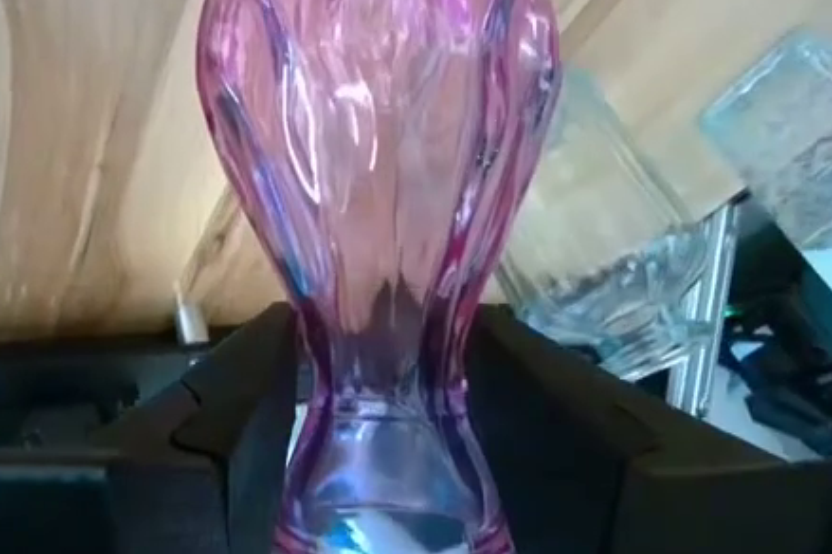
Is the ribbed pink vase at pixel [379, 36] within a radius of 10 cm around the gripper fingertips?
yep
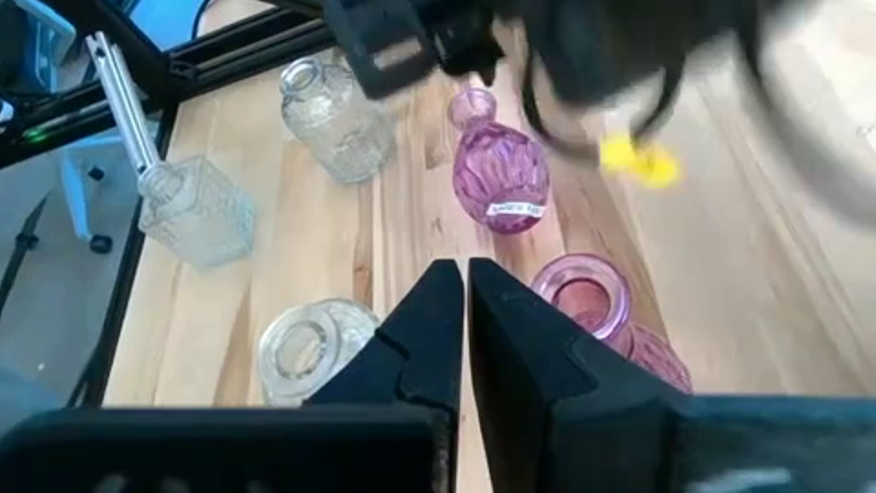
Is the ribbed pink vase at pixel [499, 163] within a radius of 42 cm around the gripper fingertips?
yep
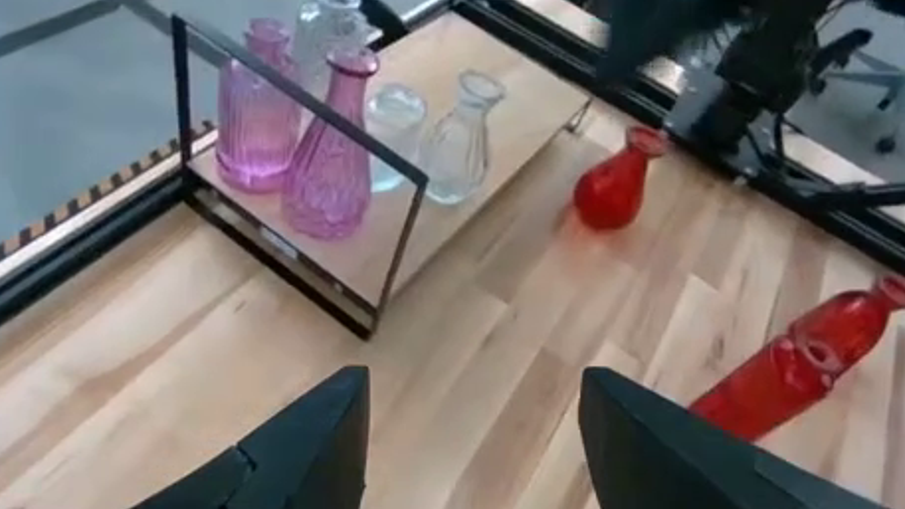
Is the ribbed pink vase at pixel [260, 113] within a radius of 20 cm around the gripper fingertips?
nope
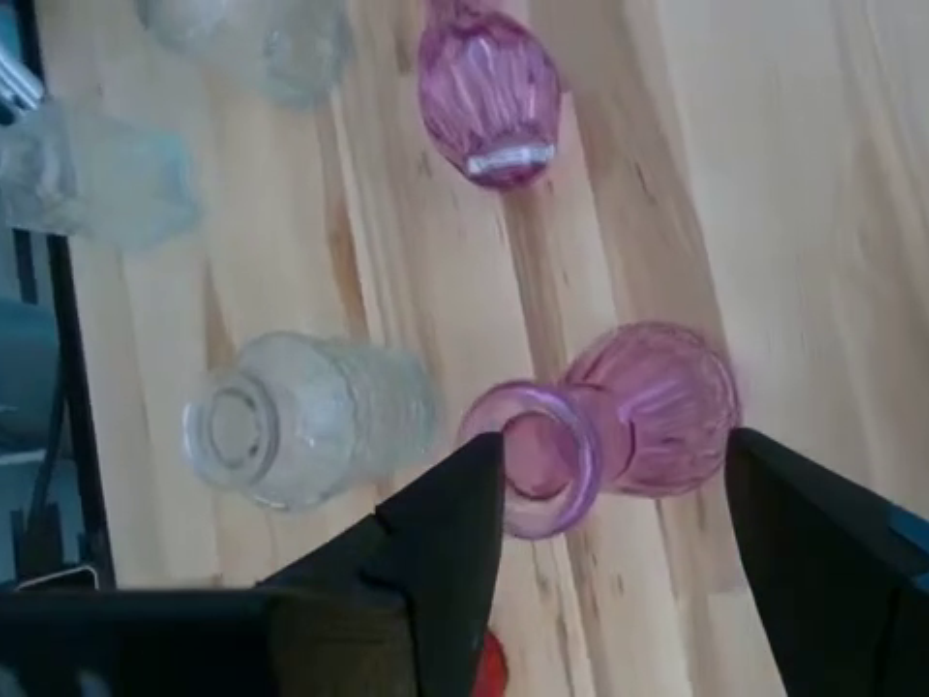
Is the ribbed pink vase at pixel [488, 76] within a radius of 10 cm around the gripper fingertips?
nope
